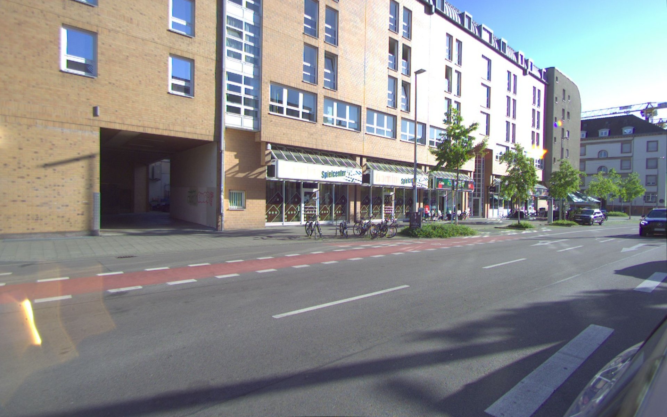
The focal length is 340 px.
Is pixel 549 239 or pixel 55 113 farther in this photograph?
pixel 549 239

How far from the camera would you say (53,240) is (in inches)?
472

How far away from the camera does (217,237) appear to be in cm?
1476

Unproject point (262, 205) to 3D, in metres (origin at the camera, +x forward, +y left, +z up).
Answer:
(19.70, 3.79, -0.03)

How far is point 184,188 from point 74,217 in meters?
7.85

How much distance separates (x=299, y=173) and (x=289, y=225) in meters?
3.22

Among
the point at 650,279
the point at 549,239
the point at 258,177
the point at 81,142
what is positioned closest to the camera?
the point at 650,279

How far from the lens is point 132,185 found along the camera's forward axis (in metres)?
29.2

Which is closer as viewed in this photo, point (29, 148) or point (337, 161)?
point (29, 148)

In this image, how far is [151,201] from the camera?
36.1 meters

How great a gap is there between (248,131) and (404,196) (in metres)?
14.5

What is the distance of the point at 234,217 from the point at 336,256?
9.97 meters

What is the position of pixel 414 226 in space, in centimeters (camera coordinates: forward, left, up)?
(1890, -470, -117)

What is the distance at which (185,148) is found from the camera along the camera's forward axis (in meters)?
20.8

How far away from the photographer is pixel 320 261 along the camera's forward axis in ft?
31.1

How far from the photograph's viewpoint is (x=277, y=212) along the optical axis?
20.6 meters

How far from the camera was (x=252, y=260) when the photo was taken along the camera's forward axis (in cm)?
950

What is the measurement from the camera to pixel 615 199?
6948cm

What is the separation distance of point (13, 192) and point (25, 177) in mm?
603

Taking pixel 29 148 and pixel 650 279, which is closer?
pixel 650 279

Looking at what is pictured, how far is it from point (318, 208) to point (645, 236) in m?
18.2

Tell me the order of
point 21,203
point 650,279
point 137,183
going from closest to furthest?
point 650,279, point 21,203, point 137,183

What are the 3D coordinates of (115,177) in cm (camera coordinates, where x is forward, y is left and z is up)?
(2856, 1771, 216)
